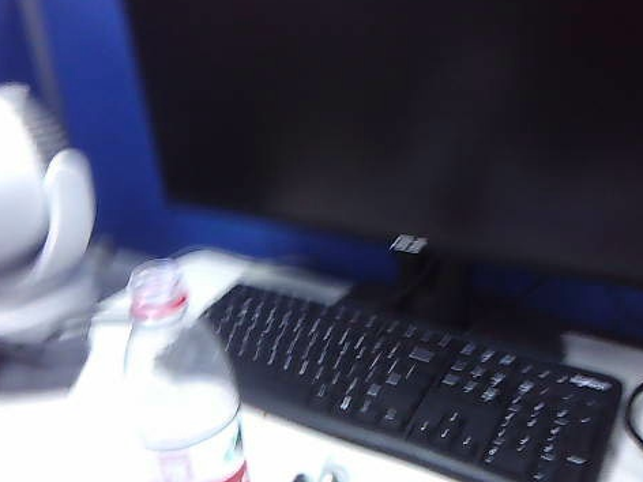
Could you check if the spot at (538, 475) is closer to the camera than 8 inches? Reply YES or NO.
NO.
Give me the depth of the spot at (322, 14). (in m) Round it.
0.50 metres.
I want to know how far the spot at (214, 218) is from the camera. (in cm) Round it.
87 centimetres.
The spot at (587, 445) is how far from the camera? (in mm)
471 millimetres.
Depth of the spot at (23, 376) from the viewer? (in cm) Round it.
64 centimetres.
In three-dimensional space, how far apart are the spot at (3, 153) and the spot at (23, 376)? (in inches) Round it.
9 inches.
